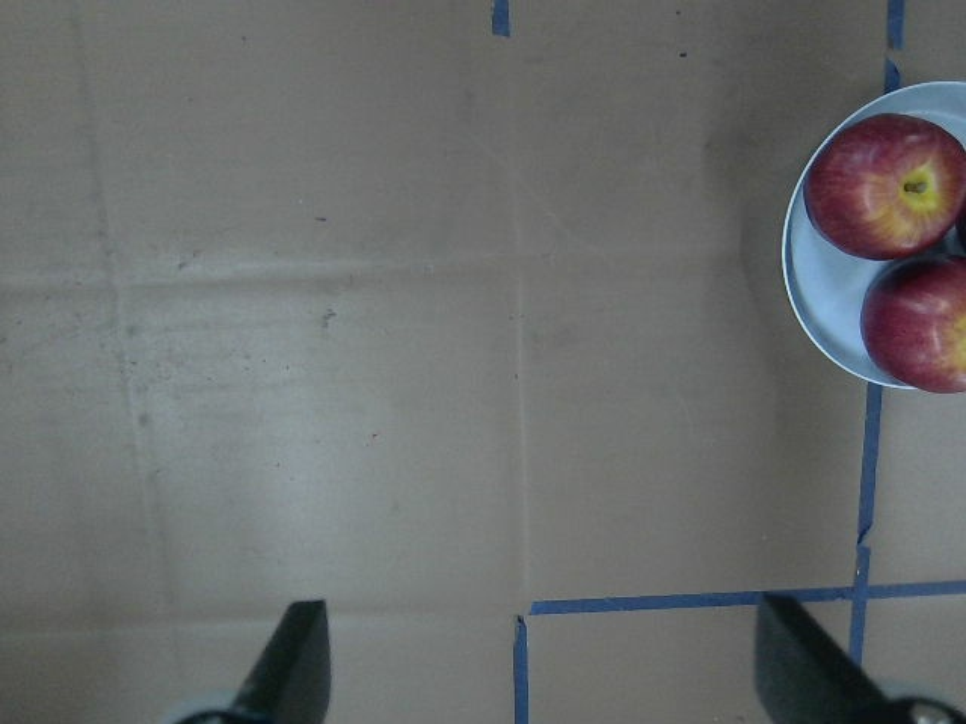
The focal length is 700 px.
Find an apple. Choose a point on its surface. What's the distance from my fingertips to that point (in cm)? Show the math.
Where the fingertips would meet: at (538, 616), depth ≈ 16.0 cm
Apple: at (886, 181), depth ≈ 36.5 cm
Forward = object depth − fingertip depth = 36.5 − 16.0 = 20.5 cm
Right of the fingertips ≈ 19.8 cm
Down from the fingertips ≈ -15.3 cm
Straight-line distance = √(forward² + right² + down²) = √(20.5² + 19.8² + (-15.3)²) = 32.3 cm
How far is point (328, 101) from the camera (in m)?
0.419
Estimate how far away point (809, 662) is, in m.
0.120
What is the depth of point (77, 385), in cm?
44.7
